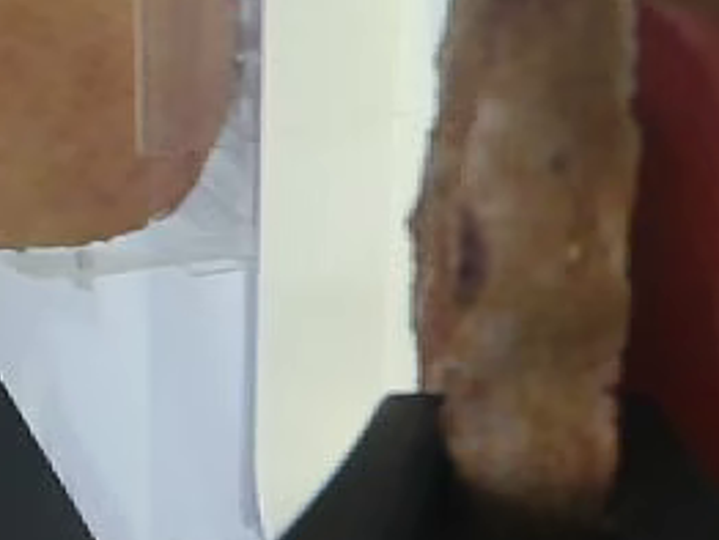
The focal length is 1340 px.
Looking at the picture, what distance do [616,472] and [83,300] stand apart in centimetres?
41.3

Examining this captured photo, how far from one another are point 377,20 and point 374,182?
31mm

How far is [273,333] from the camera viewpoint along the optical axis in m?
0.267

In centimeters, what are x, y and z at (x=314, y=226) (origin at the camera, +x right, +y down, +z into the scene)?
(-0.9, -0.9, 26.1)

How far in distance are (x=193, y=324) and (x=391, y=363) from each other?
11.6 centimetres

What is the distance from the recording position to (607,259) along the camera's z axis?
0.101 m

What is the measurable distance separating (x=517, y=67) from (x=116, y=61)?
215 millimetres

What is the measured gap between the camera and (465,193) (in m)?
0.103

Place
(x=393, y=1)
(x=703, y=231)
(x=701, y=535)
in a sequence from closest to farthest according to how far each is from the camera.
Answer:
(x=701, y=535), (x=703, y=231), (x=393, y=1)

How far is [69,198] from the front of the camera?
311 millimetres

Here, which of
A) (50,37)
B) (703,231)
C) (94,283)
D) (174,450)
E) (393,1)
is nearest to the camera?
(703,231)

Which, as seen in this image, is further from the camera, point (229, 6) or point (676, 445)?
point (229, 6)

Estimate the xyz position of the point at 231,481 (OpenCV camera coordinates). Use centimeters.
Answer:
(-3.2, 5.4, 35.8)

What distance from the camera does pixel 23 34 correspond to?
29.8 centimetres

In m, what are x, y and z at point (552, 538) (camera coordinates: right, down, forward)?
(0.015, 0.021, 0.103)

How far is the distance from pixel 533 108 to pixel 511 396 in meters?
0.022

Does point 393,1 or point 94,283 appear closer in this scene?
point 393,1

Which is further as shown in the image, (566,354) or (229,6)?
(229,6)

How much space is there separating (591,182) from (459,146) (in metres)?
0.012

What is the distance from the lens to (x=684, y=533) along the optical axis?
9.0 centimetres

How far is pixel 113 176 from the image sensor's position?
313 mm

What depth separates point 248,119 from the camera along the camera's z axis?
1.053 feet

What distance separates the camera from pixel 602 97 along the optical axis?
10.2 cm
